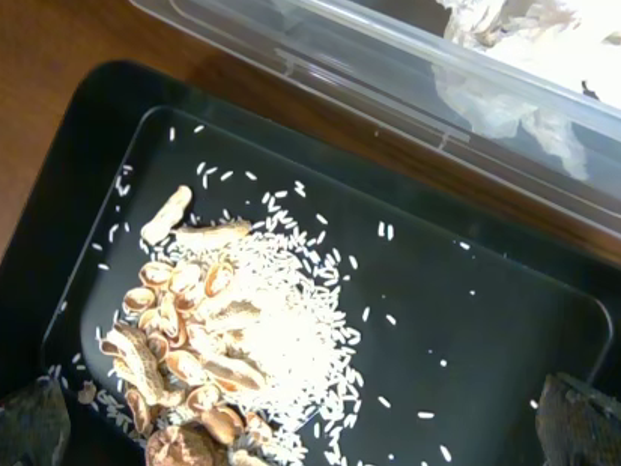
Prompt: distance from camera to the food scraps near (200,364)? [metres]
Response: approx. 0.239 metres

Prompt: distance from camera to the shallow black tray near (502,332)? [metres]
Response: approx. 0.205 metres

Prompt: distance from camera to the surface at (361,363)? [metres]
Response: approx. 0.221 metres

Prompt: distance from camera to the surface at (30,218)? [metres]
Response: approx. 0.245 metres

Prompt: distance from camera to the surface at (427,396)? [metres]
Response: approx. 0.211 metres

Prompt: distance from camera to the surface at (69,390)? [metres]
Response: approx. 0.268 metres

